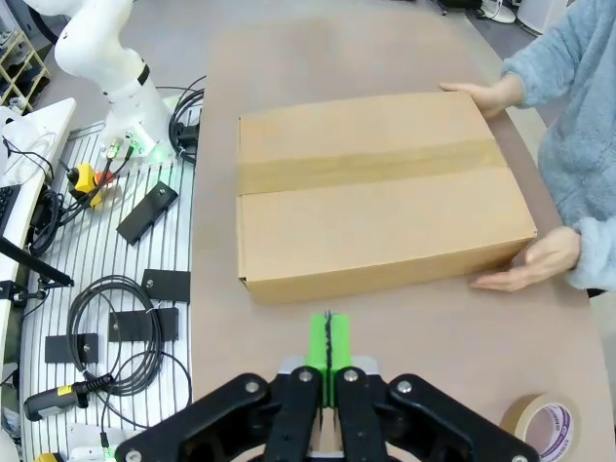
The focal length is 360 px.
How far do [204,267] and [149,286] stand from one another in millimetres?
230

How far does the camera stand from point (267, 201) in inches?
15.91

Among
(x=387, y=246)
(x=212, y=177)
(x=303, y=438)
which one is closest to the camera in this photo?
(x=303, y=438)

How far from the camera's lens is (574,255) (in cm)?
34.0

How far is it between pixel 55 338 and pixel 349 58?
853 millimetres

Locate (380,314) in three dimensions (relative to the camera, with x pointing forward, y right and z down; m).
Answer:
(0.426, 0.090, 0.103)

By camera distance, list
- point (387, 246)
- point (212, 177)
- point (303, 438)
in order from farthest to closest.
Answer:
point (212, 177) → point (387, 246) → point (303, 438)

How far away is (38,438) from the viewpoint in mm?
506

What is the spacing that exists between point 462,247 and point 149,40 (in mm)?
2665

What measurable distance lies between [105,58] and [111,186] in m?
0.35

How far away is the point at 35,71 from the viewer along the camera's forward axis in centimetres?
204.3

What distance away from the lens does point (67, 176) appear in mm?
713

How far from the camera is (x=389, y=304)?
43.0cm

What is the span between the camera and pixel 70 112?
862 millimetres

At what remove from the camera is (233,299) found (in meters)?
0.47

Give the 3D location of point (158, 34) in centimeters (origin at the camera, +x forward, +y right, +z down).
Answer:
(219.3, -109.6, -146.4)

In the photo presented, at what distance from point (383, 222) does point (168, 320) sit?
0.44 metres

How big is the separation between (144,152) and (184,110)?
0.15 metres

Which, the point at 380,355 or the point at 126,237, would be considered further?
the point at 126,237

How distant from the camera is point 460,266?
392mm

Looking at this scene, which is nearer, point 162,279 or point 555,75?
point 555,75

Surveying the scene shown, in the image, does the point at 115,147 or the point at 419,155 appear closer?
the point at 419,155

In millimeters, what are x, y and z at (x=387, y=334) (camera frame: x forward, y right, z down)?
(413, 97, 126)
